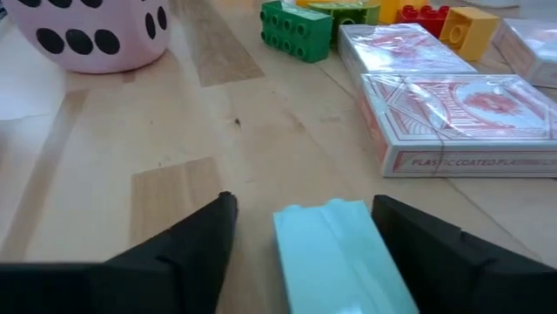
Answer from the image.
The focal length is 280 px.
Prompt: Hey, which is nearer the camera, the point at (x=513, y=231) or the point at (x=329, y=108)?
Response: the point at (x=513, y=231)

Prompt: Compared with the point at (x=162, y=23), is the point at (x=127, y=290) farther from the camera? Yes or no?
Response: no

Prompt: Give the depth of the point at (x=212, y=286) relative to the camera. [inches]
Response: approximately 3.2 inches

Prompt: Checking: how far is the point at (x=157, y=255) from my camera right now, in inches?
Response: approximately 2.4 inches

